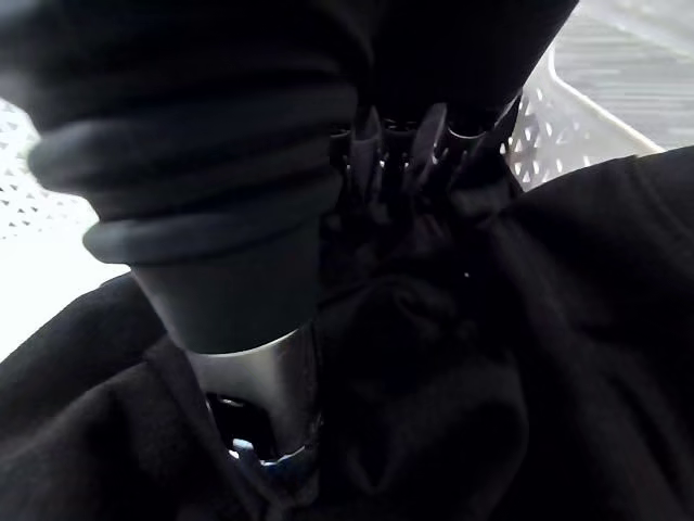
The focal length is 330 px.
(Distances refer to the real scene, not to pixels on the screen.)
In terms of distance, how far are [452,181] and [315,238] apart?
96 millimetres

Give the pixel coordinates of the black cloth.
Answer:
[564, 326]

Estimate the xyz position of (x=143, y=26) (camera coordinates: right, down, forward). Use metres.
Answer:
(-0.022, -0.028, 0.037)

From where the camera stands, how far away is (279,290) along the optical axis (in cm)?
6.2

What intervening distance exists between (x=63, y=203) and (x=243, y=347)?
0.169 metres

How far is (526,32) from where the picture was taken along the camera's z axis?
6.2 cm

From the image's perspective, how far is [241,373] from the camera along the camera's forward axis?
0.213 ft

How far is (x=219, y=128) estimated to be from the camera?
4.6 centimetres

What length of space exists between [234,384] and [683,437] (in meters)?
0.099

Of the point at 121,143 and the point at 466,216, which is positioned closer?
the point at 121,143

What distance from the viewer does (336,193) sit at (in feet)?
0.216

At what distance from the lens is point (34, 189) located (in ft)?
0.538

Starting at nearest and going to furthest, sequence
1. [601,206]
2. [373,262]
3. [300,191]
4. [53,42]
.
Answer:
[53,42] < [300,191] < [601,206] < [373,262]

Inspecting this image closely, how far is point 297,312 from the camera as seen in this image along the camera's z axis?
64 millimetres

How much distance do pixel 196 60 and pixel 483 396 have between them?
9.2 cm

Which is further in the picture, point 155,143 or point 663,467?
point 663,467

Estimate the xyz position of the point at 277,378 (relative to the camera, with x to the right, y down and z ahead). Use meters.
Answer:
(-0.012, 0.021, 0.066)

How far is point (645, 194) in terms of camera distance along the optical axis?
8.3 centimetres
